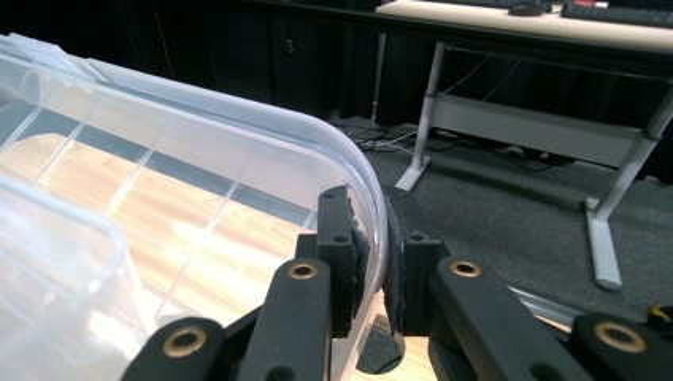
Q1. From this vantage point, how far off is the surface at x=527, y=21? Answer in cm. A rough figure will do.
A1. 89

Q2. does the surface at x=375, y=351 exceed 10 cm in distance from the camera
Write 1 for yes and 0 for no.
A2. 1

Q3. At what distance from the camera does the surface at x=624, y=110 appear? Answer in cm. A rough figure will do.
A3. 151

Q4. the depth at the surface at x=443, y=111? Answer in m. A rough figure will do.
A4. 1.48

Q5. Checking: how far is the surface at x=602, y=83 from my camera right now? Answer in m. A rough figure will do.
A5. 1.49

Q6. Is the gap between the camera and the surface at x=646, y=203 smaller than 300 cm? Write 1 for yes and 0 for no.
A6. 1

